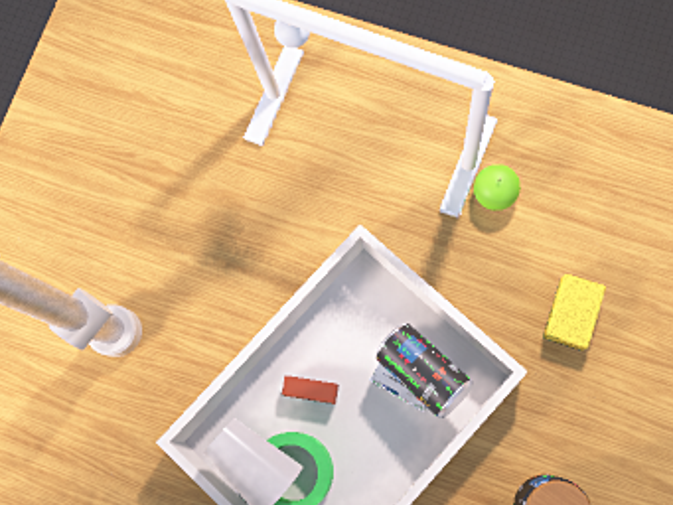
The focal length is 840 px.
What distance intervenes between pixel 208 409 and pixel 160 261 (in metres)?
0.237

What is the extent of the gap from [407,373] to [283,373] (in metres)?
0.202

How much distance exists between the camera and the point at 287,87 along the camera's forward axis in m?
1.276

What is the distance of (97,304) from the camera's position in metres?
1.072

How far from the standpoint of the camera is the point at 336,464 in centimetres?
115.2

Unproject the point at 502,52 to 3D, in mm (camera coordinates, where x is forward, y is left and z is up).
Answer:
(2164, -428, 516)

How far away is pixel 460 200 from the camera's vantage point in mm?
1209

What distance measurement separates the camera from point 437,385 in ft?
3.469

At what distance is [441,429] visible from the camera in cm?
114.9

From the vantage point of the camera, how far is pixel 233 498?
112.2cm

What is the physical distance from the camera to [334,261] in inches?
44.97

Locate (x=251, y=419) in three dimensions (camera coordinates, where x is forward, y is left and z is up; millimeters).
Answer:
(1177, 119, -236)

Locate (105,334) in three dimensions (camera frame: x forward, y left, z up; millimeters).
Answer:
(1134, 310, -111)

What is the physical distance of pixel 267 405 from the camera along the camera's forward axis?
1.179 m
